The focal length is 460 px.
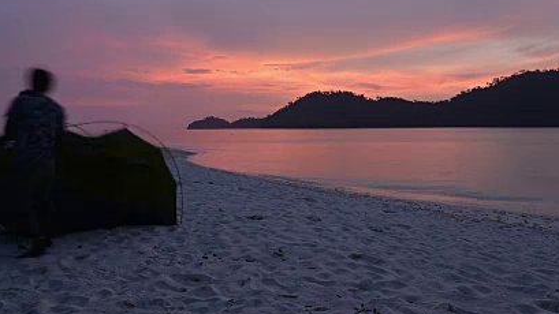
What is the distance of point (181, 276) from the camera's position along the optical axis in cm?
606

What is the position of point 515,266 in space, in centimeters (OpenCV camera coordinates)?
(356, 167, 711)

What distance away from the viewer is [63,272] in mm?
6049

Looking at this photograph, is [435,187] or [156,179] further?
[435,187]

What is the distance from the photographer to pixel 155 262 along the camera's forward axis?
21.6ft

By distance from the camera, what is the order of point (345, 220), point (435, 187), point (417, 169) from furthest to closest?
point (417, 169) → point (435, 187) → point (345, 220)

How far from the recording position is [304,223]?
9.69 m

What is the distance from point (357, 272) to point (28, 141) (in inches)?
200

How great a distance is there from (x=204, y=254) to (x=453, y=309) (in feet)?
11.9

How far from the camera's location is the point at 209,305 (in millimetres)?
5093

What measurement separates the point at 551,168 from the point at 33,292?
3393cm

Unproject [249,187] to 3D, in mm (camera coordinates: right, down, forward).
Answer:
(-1076, 1094, 16142)

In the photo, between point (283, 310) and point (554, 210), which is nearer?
point (283, 310)

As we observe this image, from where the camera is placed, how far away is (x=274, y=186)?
17215 millimetres

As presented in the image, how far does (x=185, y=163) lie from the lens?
30.4 m

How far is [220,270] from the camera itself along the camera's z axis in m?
6.31

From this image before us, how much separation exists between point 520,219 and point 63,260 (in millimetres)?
12181

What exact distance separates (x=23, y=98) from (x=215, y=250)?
11.9 ft

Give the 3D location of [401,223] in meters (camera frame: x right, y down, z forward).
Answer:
(2.67, 1.47, 10.27)

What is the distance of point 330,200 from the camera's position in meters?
13.7

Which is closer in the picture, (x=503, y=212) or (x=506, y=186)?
(x=503, y=212)

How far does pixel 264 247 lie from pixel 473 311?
11.1 ft

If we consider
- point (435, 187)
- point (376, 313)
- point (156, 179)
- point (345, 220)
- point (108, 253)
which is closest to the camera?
point (376, 313)
